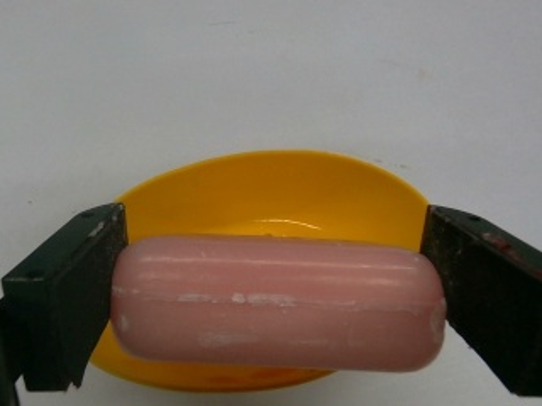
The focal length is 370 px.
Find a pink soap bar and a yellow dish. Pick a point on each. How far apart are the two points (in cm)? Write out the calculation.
Pink soap bar: pixel (248, 300), depth ≈ 7.5 cm
Yellow dish: pixel (280, 193), depth ≈ 14.5 cm
Difference across the image ≈ 2.8 cm
Depth difference = 14.5 - 7.5 = 7.0 cm
Straight-line distance = √(difference across the image² + depth difference²) = √(2.8² + 7.0²) = 7.5 cm
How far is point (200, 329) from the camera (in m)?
0.08
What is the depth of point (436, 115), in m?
0.21
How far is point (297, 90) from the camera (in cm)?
21.9
